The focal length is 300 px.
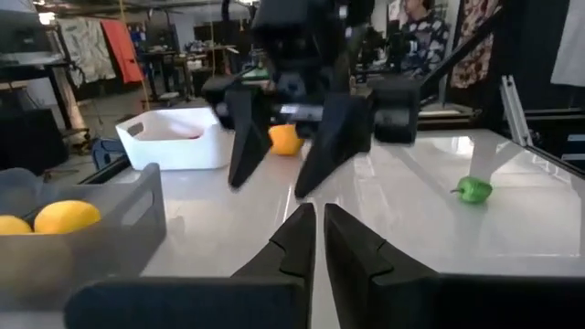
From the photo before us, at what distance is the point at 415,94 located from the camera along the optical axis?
0.671 feet

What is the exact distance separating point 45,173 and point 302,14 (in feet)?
11.851

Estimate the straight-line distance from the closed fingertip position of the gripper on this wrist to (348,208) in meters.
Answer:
0.270

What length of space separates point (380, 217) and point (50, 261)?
0.317m

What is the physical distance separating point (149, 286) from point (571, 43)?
9.420ft

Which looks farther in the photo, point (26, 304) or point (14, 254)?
point (26, 304)

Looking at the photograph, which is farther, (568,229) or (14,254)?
(568,229)

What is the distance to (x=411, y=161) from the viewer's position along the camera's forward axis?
49.5 centimetres

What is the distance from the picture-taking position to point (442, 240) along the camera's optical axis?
0.304 meters

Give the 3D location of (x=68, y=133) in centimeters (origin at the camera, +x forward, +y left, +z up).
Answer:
(329.2, 254.4, 37.5)

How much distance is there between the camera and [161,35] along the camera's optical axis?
15.378ft

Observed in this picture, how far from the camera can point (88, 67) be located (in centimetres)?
428.0

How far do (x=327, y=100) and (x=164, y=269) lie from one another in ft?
0.742

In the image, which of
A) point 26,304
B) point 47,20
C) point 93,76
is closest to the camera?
point 26,304

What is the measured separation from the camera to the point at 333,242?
0.084 metres

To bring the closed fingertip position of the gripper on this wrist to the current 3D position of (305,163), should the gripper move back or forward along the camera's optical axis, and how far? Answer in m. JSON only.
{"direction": "forward", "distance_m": 0.091}

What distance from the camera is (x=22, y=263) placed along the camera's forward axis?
0.748 feet

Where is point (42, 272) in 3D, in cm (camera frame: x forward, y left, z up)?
(23.2, 19.9, -8.4)

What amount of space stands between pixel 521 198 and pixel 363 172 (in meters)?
0.205

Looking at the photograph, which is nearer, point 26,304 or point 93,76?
point 26,304

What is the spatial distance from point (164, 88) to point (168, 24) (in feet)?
3.294

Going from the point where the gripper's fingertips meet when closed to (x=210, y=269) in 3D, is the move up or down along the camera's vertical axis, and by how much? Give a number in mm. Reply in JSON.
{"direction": "down", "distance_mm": 80}

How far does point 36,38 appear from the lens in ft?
10.470

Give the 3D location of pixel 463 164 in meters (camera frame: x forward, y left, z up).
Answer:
(0.471, -0.271, 0.004)

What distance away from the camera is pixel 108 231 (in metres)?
0.240

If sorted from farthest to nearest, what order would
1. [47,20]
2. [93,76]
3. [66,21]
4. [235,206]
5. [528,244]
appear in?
1. [93,76]
2. [66,21]
3. [47,20]
4. [235,206]
5. [528,244]

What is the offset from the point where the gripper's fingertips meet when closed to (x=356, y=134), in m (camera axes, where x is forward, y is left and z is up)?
(0.112, -0.036, 0.043)
